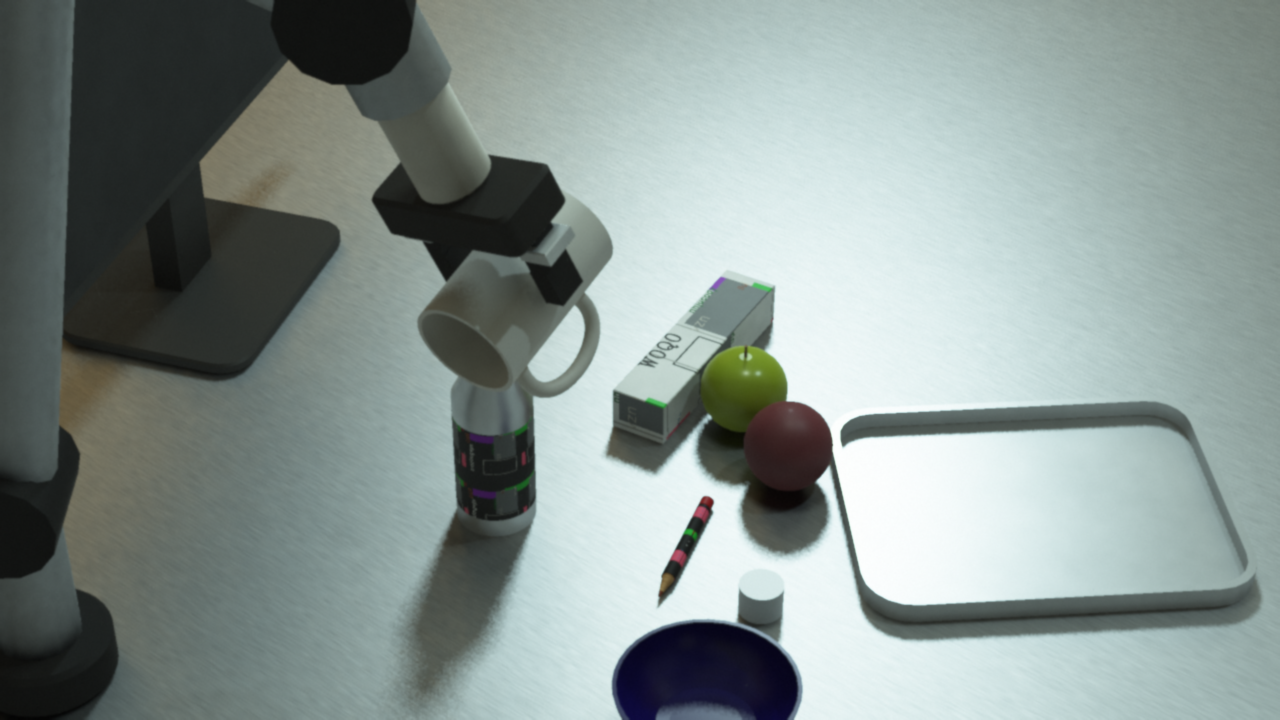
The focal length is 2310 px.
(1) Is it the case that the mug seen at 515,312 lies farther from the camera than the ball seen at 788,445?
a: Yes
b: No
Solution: b
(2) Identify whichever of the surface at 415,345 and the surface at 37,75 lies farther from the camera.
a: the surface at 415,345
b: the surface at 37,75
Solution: a
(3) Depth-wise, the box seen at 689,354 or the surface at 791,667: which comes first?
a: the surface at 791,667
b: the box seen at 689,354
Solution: a
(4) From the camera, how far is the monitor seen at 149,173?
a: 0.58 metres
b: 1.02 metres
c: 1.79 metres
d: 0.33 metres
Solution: c
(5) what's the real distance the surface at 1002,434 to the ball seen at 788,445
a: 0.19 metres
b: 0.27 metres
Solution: a
